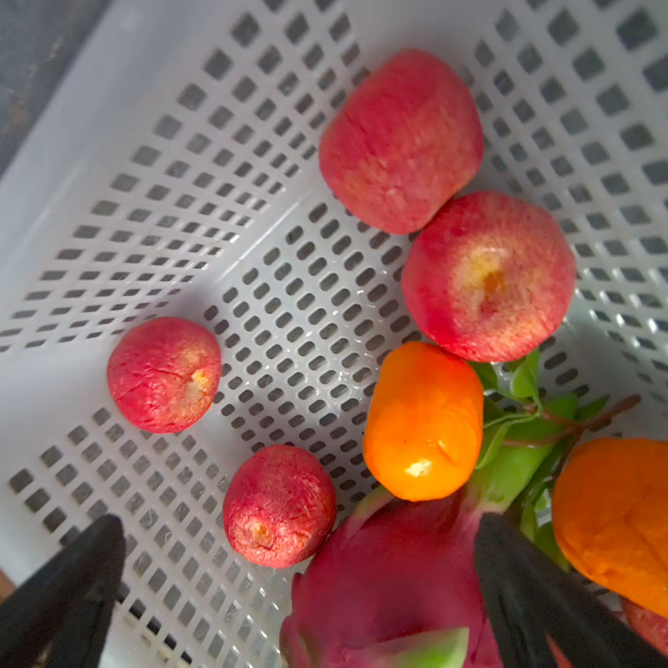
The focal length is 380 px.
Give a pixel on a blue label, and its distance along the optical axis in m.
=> Not in this picture.
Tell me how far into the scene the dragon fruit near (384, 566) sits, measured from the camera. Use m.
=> 0.156
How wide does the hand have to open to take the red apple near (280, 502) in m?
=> 0.053
